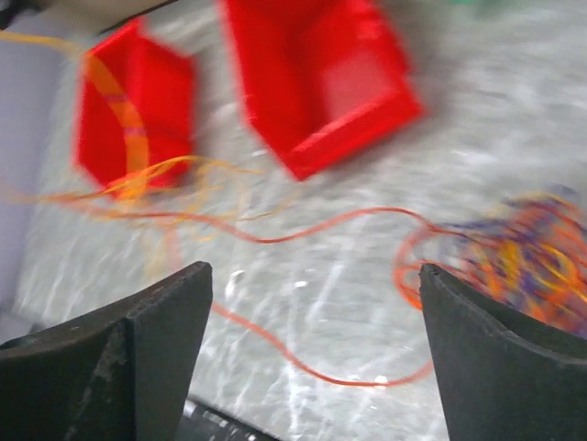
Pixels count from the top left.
[request] What's the range from the camera to pixel (268, 130)?
[reply] 318 mm
[request] In this picture, how far from the camera is pixel (468, 358)?
[reply] 93 mm
[request] Which has the larger distance to the camera, pixel (286, 73) or pixel (342, 277)?
[reply] pixel (286, 73)
[request] Under 1000 mm from the camera, pixel (44, 61)? Reply YES or NO.
[reply] YES
[request] How far is pixel (405, 102) from me, looking through this camera?
[reply] 272 mm
[request] From where this photo was taken, how far away is pixel (248, 361)?
[reply] 379 mm
